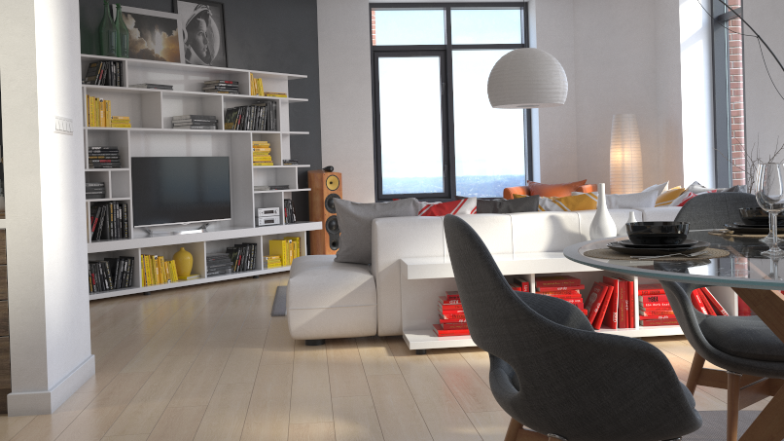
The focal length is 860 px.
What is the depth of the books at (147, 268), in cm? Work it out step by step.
Endpoints: (146, 254), (148, 285)
True span ≈ 27.1 cm
Span in pixels = √((148 - 146)² + (285 - 254)²) = 31 px
Depth = focal length · true span / span in pixels = 860 · 27.1 / 31 = 751.8 cm
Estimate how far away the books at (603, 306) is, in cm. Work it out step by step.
Endpoints: (608, 284), (596, 329)
True span ≈ 27.0 cm
Span in pixels = √((608 - 596)² + (329 - 284)²) = 47 px
Depth = focal length · true span / span in pixels = 860 · 27.0 / 47 = 494.0 cm
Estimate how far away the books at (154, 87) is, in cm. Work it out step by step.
Endpoints: (130, 85), (173, 88)
True span ≈ 38.5 cm
Span in pixels = √((173 - 130)² + (88 - 85)²) = 43 px
Depth = focal length · true span / span in pixels = 860 · 38.5 / 43 = 770.0 cm
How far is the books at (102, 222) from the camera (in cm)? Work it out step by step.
Endpoints: (99, 204), (101, 240)
True span ≈ 30.6 cm
Span in pixels = √((101 - 99)² + (240 - 204)²) = 36 px
Depth = focal length · true span / span in pixels = 860 · 30.6 / 36 = 731.0 cm
